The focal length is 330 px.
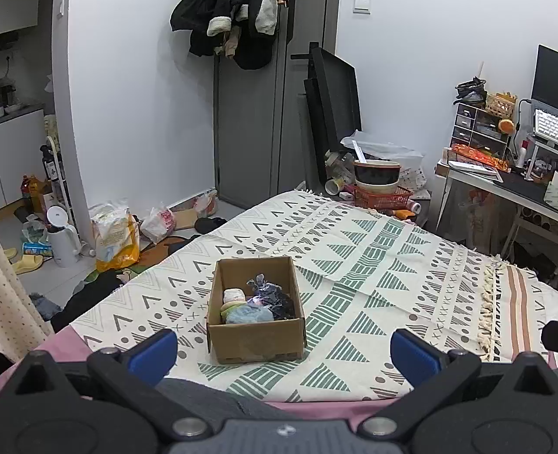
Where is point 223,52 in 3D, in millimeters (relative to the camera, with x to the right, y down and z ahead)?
(-294, -932, 1534)

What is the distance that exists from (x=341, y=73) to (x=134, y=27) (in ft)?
3.361

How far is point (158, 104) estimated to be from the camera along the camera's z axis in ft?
5.200

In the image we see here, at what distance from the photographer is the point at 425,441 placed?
1.89 inches

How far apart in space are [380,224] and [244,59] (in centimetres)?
116.3

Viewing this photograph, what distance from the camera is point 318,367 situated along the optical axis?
51.3 cm

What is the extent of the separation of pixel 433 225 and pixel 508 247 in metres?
0.359

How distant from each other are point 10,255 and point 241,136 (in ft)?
5.262

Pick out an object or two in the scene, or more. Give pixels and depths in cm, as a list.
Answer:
- crinkly dark bag [272, 299]: 58.5 cm
- woven cotton-looking blanket [376, 268]: 78.0 cm

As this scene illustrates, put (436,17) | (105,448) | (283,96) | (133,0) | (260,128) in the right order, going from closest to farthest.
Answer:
(105,448) → (436,17) → (133,0) → (283,96) → (260,128)

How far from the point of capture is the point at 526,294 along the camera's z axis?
66.6cm

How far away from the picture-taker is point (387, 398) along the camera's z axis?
0.457 metres

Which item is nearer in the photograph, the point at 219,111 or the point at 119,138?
the point at 119,138

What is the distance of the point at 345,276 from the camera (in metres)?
0.756

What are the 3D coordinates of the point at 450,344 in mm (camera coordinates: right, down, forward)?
(342, 229, 553)

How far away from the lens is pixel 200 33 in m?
1.447

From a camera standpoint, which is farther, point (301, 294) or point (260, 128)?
point (260, 128)

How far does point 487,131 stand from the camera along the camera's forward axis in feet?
3.278
